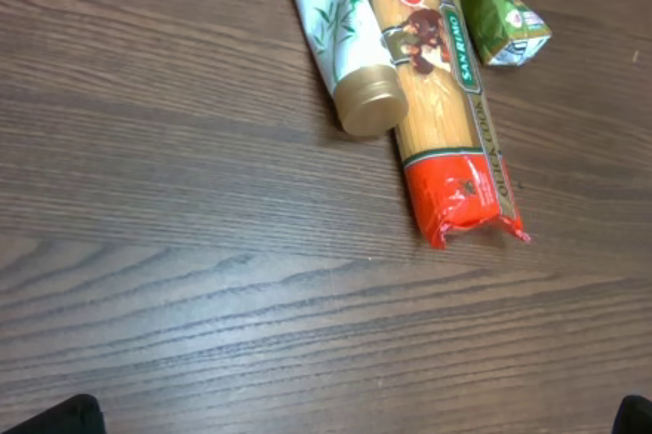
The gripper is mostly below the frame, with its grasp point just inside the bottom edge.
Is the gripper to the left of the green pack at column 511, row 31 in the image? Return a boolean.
True
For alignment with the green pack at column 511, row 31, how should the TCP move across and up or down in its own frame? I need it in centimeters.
Right 13.0cm; up 6.3cm.
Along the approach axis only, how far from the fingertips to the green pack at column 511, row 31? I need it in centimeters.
35.7cm.
